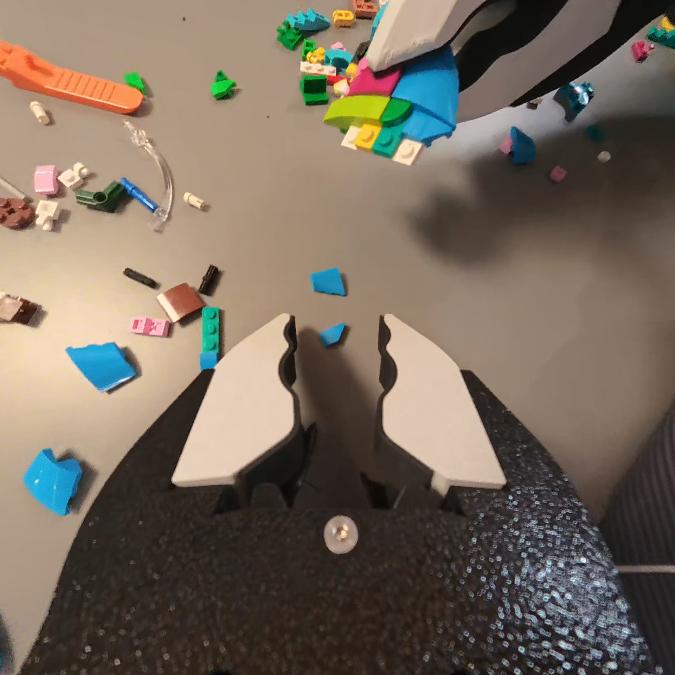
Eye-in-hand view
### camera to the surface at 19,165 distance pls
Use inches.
5.9

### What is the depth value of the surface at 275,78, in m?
0.188

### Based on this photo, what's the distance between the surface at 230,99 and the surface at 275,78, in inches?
1.4

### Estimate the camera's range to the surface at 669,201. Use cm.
21.4

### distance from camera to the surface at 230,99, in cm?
18.0

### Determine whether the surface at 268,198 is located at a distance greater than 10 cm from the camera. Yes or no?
Yes

